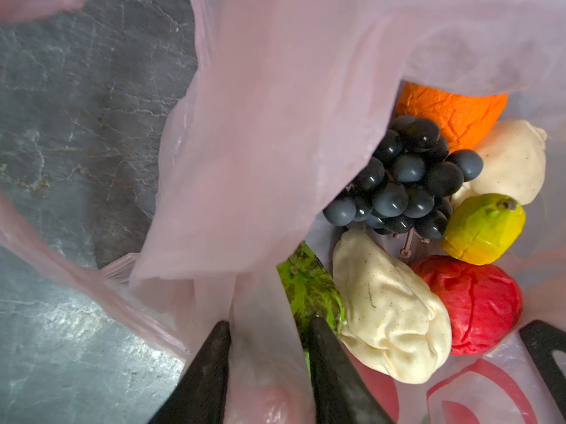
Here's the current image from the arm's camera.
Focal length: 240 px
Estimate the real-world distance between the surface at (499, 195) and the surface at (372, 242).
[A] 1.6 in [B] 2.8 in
B

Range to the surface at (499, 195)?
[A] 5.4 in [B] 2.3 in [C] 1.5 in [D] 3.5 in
A

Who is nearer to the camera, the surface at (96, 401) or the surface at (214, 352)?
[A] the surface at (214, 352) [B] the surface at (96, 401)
A

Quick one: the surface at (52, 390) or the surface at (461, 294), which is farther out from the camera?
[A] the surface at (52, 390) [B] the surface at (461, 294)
B

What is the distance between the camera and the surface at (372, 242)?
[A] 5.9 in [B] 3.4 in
A

